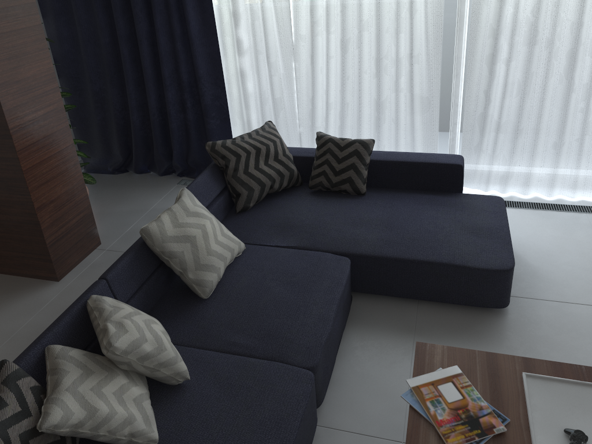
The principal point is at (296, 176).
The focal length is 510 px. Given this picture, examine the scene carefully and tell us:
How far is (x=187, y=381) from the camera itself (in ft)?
6.74

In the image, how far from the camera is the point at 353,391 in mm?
2345

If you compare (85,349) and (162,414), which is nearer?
(162,414)

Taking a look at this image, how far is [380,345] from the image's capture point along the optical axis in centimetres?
259

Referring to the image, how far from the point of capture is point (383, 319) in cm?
276

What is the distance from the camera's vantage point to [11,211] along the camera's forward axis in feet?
10.3

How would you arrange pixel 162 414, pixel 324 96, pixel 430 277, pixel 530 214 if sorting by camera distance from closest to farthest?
1. pixel 162 414
2. pixel 430 277
3. pixel 530 214
4. pixel 324 96

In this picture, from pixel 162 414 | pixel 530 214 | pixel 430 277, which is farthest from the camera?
pixel 530 214

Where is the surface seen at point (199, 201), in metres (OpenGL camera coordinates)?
(-0.53, -0.14, -2.80)

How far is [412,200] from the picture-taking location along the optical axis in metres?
3.28

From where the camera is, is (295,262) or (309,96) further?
(309,96)

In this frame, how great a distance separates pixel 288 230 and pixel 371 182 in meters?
0.79

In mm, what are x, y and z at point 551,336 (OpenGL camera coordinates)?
(1285, -805, -2564)

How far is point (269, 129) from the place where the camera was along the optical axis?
352 cm

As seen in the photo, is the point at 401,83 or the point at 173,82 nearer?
the point at 401,83

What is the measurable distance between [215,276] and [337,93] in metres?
2.03

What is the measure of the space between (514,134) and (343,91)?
129 cm

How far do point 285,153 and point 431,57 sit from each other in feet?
4.23

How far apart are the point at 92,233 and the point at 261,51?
1869 mm

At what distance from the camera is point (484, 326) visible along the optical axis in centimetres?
266

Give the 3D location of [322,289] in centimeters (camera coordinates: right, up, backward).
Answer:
(13, -57, -255)

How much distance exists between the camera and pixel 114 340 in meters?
1.84

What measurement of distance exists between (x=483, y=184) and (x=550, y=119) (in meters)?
0.67
